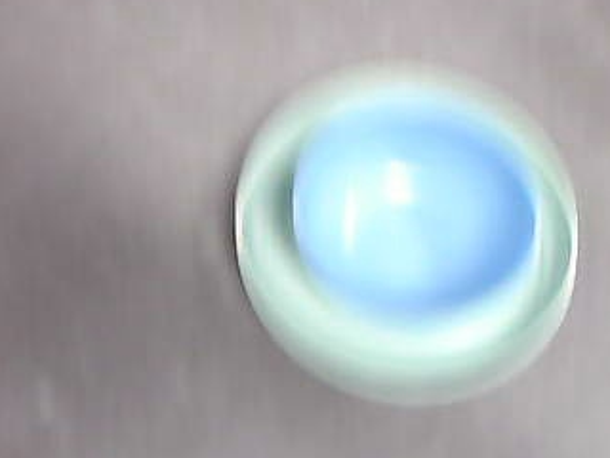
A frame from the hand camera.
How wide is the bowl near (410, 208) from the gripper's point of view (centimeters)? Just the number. 20.4
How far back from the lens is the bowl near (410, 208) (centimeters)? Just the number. 52.7
